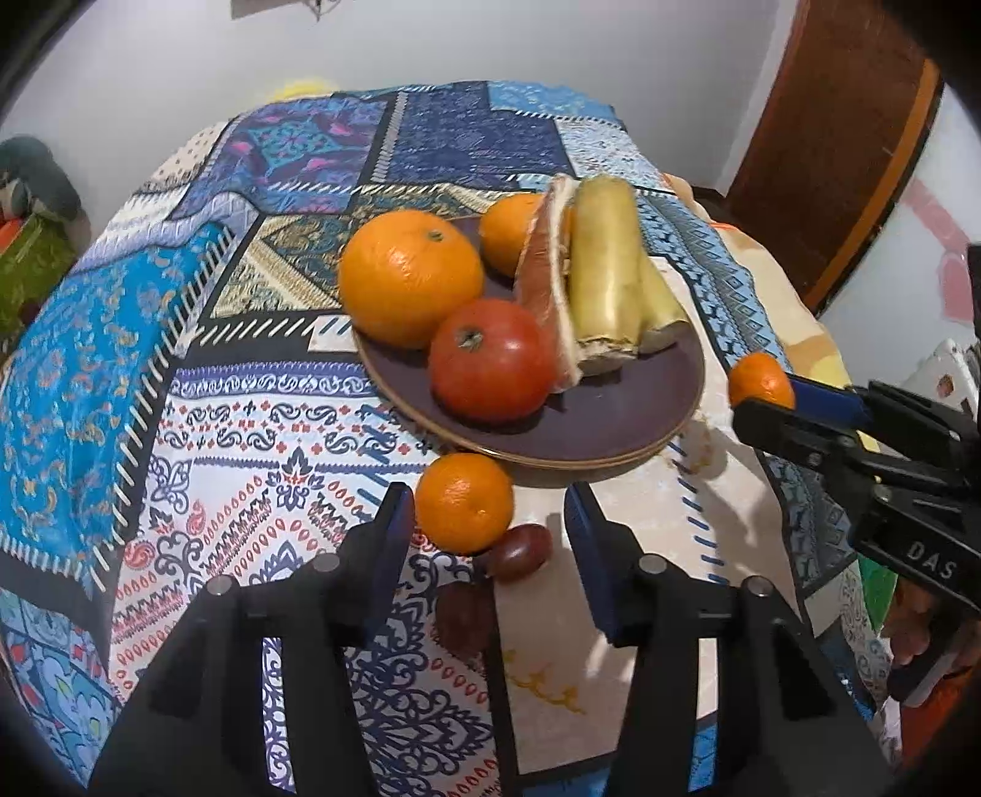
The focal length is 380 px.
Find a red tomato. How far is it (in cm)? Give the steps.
Pixel: (491, 360)
Opposite edges: (427, 361), (556, 361)
Apparent span = 556 - 427 = 129 px
True span ~ 4.7 cm
Depth = focal length * true span / apparent span = 380 * 4.7 / 129 = 13.8 cm
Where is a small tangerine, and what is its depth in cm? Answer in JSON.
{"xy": [761, 381], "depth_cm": 11.8}
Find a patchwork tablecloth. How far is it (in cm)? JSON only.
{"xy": [246, 399], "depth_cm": 15.7}
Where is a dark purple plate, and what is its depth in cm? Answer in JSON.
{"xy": [614, 423], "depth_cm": 16.8}
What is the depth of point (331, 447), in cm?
15.4
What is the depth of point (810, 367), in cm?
23.2
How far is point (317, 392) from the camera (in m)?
0.166
